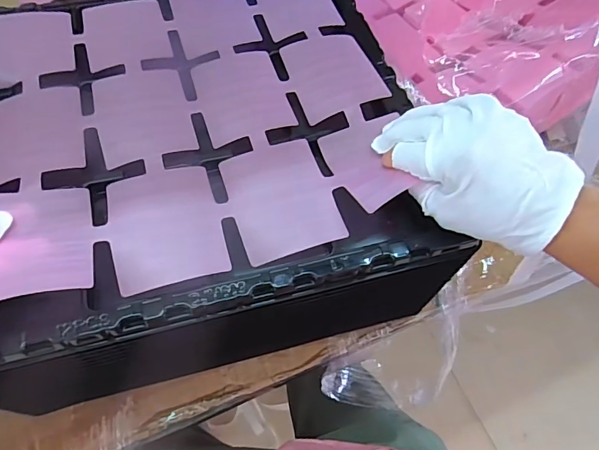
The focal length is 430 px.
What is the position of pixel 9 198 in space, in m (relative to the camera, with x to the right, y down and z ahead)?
(-0.192, -0.018, 0.278)

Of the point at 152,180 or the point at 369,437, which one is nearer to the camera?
the point at 152,180

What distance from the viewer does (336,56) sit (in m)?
0.375

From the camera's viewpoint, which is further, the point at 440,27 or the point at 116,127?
the point at 440,27

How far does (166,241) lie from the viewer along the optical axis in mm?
285

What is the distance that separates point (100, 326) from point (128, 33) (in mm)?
266

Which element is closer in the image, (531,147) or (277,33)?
(531,147)

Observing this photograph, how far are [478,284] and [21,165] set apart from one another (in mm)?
425

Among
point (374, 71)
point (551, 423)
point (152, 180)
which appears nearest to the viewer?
point (152, 180)

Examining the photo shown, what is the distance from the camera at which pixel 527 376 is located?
1122 millimetres

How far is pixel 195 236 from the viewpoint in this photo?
0.290m

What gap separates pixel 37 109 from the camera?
32.8 cm

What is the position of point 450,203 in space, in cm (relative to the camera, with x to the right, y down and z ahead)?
(9.4, -1.4, 27.2)

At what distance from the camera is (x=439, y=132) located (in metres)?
0.270

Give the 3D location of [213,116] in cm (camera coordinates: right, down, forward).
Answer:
(-7.0, -8.8, 34.4)

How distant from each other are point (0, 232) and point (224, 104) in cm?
18.5

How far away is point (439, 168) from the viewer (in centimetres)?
26.3

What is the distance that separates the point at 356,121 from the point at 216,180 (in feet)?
0.395

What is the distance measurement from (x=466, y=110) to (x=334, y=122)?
0.102 m

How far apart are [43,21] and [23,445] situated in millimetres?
373

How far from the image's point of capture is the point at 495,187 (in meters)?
0.251

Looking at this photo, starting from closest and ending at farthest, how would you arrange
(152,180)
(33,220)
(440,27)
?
(33,220), (152,180), (440,27)

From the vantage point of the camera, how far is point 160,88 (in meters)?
0.353
